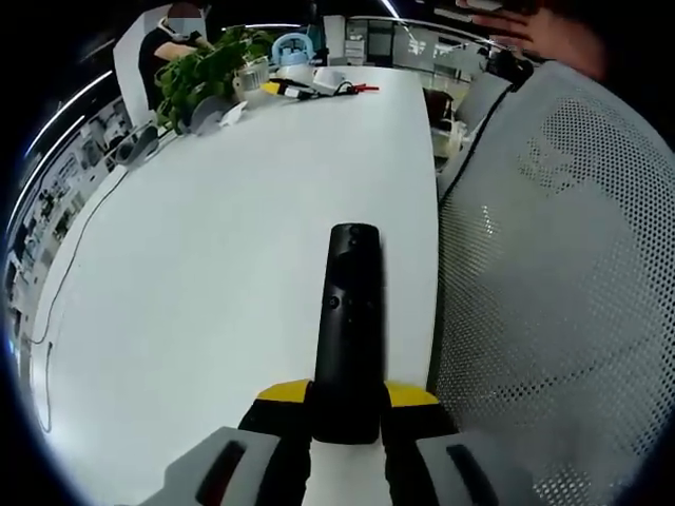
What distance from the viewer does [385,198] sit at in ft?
0.680

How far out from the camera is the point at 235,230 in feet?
0.625

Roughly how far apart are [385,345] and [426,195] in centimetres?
15.6

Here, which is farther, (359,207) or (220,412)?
(359,207)

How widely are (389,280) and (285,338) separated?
8.4 cm

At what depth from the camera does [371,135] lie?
288mm

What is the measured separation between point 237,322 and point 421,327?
128mm

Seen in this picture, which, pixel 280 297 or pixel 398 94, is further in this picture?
pixel 398 94

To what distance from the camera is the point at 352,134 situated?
0.290 meters

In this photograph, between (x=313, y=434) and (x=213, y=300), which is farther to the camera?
(x=213, y=300)

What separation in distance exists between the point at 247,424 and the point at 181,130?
63.8 centimetres

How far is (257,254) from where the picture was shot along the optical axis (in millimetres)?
175

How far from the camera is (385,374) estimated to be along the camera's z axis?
0.125 meters

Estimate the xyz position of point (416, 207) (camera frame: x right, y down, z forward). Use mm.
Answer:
(64, -60, 201)

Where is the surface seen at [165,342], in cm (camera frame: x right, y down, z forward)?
(-15.3, 6.0, 13.1)

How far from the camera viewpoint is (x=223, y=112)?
358 mm

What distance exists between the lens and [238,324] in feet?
0.470
